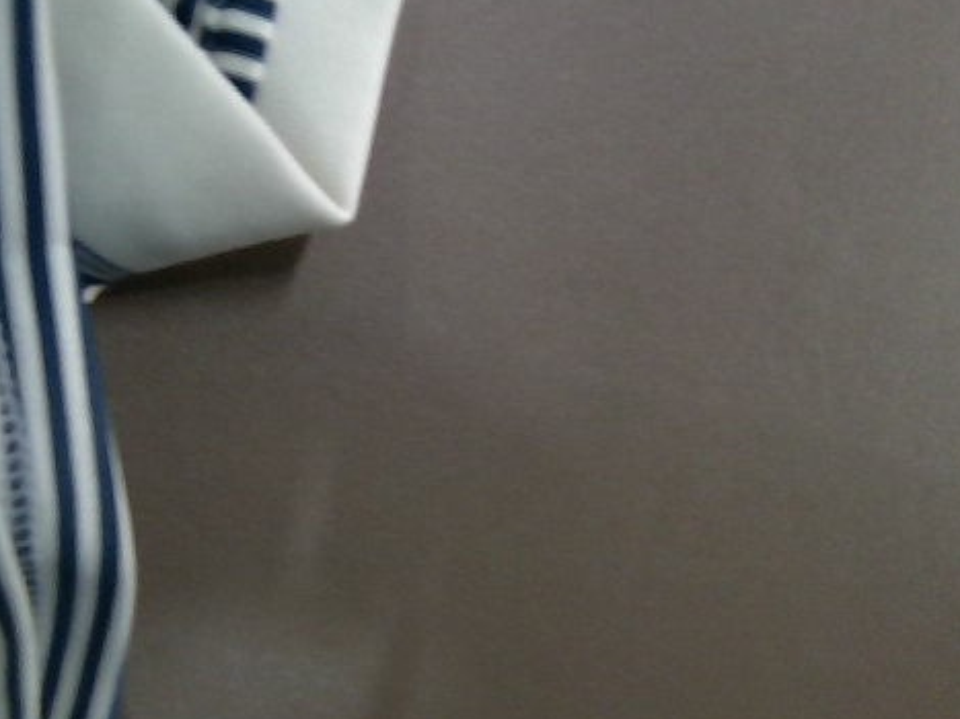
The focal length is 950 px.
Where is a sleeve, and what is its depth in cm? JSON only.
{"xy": [220, 25], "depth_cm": 14.8}
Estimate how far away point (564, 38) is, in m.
0.175
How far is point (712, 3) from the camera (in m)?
0.184
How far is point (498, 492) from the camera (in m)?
0.178
